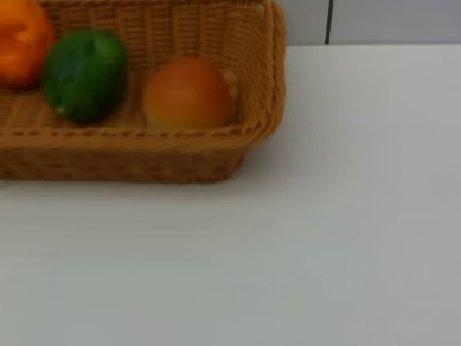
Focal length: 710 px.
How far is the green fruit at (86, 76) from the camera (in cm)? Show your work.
Real span ≈ 6.8 cm
Endpoints: (43, 76), (127, 76)
Span in the image = 127 - 43 = 84 px
Depth = focal length × real span / span in the image = 710 × 6.8 / 84 = 57.5 cm
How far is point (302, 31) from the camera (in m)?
0.622
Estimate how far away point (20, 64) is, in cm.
59.2
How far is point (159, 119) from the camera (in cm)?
53.2
